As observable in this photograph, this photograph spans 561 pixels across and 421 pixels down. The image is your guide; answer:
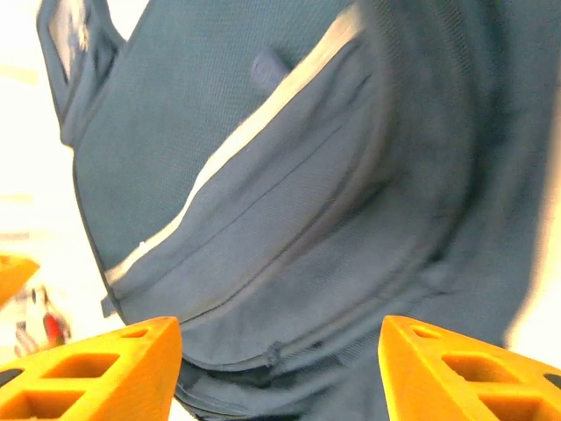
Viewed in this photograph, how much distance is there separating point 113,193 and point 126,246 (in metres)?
0.037

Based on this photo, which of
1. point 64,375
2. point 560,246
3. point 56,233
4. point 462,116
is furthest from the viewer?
point 56,233

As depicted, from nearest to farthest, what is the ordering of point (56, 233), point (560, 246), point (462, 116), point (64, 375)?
1. point (64, 375)
2. point (462, 116)
3. point (560, 246)
4. point (56, 233)

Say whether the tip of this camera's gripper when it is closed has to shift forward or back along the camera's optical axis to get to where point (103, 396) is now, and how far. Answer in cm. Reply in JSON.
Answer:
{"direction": "back", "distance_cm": 3.7}

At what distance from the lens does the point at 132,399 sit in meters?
0.067

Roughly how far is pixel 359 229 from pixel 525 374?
0.068 metres

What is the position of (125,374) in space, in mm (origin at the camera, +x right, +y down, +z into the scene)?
(-28, 31, 64)

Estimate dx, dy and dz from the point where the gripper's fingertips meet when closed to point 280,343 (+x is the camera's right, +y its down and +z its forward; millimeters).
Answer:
(0, 28, 63)

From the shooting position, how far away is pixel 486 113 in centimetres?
10.6

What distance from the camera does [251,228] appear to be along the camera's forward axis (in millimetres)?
152

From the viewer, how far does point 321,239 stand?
13.3cm

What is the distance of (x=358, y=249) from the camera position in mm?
127

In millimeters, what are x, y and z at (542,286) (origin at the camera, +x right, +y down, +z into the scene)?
(119, 35, 155)

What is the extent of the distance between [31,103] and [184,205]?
630 millimetres

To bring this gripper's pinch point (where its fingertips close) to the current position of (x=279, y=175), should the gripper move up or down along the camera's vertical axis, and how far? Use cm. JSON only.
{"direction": "up", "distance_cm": 4.7}

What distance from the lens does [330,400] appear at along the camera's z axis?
152mm

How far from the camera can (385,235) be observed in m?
0.121

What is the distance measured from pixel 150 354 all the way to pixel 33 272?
0.238 metres

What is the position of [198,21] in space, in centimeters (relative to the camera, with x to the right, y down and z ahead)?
(-3.7, -8.6, 15.8)

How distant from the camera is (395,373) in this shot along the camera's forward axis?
0.272 feet

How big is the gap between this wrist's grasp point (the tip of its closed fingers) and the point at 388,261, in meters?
0.050

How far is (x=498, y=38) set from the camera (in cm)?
10.3

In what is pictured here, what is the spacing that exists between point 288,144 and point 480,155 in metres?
0.065

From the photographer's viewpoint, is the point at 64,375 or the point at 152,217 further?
the point at 152,217

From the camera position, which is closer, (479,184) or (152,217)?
(479,184)

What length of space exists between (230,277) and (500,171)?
116mm

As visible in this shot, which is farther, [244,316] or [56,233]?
[56,233]
